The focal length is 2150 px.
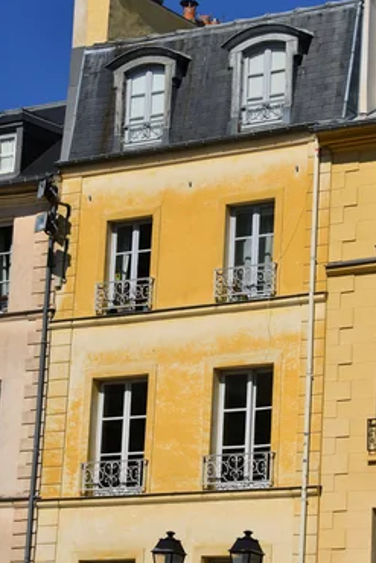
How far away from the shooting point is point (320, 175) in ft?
104

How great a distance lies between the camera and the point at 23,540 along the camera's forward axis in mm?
32844

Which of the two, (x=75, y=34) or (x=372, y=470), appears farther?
(x=75, y=34)

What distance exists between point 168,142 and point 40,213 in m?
2.49

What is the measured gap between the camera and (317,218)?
103ft

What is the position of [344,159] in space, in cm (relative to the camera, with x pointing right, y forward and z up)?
(230, 3148, 180)

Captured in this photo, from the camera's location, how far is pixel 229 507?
30.9m

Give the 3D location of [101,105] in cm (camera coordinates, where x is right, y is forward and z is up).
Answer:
(-140, 3471, 284)

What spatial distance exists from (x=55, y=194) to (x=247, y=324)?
434 cm

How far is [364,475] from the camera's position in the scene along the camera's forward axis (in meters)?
29.9

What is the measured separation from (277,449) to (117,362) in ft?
10.7

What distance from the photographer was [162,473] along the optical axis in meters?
31.7

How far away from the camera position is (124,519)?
31829 millimetres

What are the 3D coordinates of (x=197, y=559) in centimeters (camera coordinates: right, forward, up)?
(13, 3095, -401)

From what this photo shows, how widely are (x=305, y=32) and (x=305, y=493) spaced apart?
23.8 feet

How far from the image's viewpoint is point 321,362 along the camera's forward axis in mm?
30814

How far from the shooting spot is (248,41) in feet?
109

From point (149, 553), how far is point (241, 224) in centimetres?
517

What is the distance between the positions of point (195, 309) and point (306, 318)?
1.94 meters
